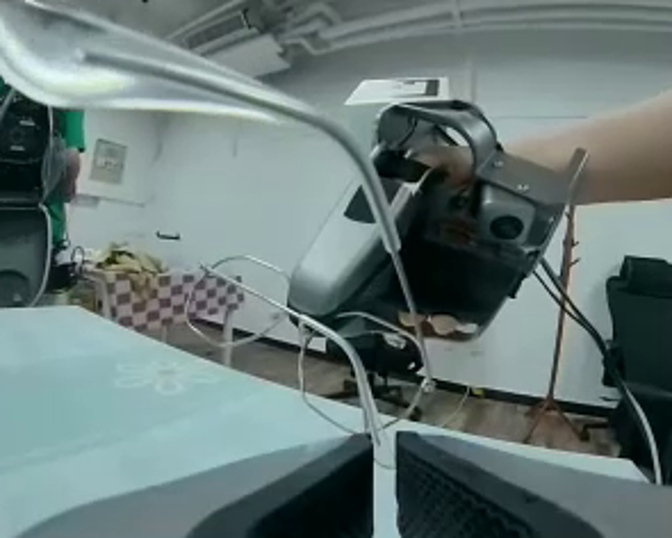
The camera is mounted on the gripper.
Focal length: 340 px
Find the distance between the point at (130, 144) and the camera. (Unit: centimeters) Looks like 414 cm.
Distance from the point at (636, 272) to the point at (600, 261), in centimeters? Around 76 cm, point to point.
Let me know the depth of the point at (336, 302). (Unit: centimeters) It's 14 cm away.
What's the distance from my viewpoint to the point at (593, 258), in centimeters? Maybe 202 cm.
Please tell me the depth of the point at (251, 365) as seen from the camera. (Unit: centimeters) Estimated at 263 cm.
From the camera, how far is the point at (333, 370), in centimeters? Its depth is about 267 cm.
